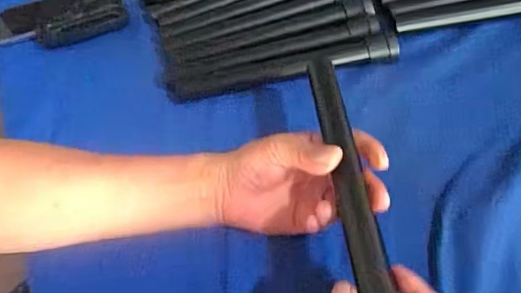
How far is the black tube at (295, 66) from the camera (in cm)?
51.9
